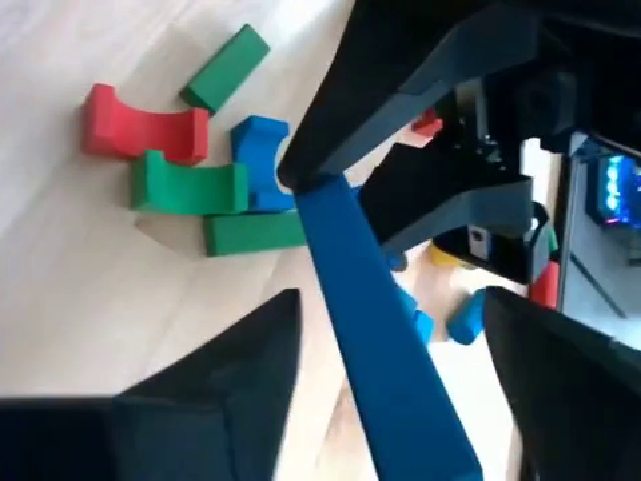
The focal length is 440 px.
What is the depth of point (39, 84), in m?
0.227
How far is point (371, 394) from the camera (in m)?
0.072
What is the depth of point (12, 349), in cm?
20.6
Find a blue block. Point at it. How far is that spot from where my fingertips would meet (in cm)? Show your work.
Where the fingertips would meet: pixel (387, 314), depth ≈ 10.9 cm
Blue block: pixel (422, 452), depth ≈ 6.5 cm
Ahead = object depth - fingertip depth = 6.5 - 10.9 = -4.4 cm
Right of the fingertips ≈ 0.1 cm
Down from the fingertips ≈ 1.3 cm
Straight-line distance = √(ahead² + right² + down²) = √((-4.4)² + 0.1² + 1.3²) = 4.6 cm
